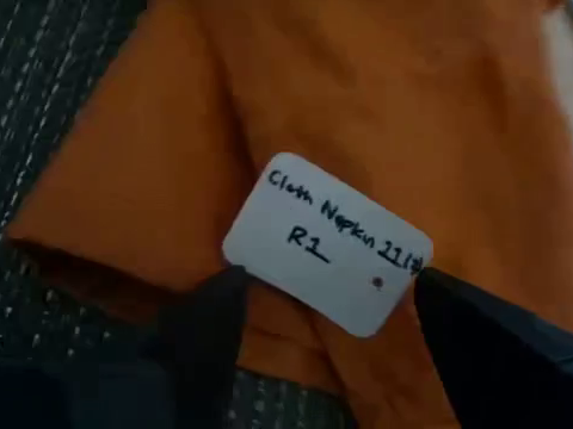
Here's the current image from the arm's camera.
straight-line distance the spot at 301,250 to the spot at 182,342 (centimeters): 4.8
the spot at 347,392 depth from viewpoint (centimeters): 11.7
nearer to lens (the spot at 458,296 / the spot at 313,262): spot at 458,296
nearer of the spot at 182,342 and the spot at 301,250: spot at 182,342
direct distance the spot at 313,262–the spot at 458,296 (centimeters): 3.8
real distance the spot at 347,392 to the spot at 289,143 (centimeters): 7.7
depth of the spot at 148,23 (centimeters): 11.4
